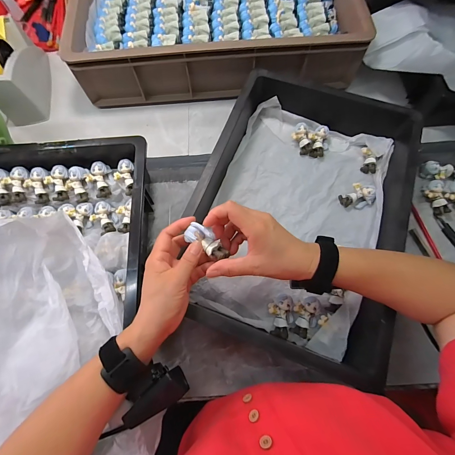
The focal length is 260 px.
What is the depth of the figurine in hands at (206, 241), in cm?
31.8
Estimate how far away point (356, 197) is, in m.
0.45
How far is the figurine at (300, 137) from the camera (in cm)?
50.0
